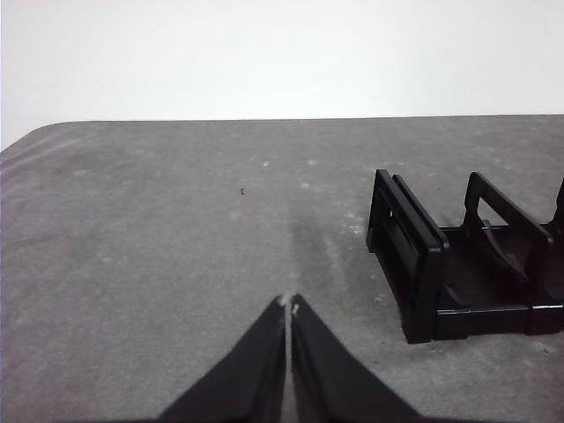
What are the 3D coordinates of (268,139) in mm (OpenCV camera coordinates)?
(-32, -114, 627)

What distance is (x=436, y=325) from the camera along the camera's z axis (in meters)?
0.271

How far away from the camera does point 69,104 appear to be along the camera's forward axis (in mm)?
691

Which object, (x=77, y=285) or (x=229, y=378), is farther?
(x=77, y=285)

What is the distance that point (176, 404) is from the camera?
0.234 ft

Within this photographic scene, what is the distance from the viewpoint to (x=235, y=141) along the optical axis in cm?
61.9

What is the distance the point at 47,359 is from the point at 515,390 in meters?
0.296

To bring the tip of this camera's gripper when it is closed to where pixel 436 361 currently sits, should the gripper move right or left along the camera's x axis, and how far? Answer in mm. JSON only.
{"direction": "right", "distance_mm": 95}

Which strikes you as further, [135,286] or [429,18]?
[429,18]

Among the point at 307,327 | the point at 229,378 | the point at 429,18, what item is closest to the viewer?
the point at 229,378

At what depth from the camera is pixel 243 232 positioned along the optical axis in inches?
15.61

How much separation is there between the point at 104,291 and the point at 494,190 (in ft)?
1.028

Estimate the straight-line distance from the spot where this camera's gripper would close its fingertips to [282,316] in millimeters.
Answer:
16

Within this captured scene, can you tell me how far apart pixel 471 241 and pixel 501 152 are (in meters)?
0.287

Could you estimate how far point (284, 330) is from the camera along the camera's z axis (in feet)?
0.338

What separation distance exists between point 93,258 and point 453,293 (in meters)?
0.299

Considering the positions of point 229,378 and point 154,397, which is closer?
point 229,378

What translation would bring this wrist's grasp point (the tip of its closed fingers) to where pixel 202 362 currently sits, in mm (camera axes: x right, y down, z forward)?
(-57, 68, 137)

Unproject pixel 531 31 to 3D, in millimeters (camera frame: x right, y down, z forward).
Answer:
(405, -302, 668)

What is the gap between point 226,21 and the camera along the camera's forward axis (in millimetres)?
640

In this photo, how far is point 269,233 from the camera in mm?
393

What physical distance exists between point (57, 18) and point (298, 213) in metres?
0.519

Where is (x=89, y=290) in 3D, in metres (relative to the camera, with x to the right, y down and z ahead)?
(-0.159, 0.063, 0.321)

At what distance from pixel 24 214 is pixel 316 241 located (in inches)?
12.26

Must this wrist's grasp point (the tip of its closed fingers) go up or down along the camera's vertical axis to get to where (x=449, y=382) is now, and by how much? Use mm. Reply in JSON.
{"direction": "down", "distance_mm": 76}

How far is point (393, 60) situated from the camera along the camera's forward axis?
68.1cm

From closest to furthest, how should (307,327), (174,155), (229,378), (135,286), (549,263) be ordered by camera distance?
(229,378)
(307,327)
(549,263)
(135,286)
(174,155)
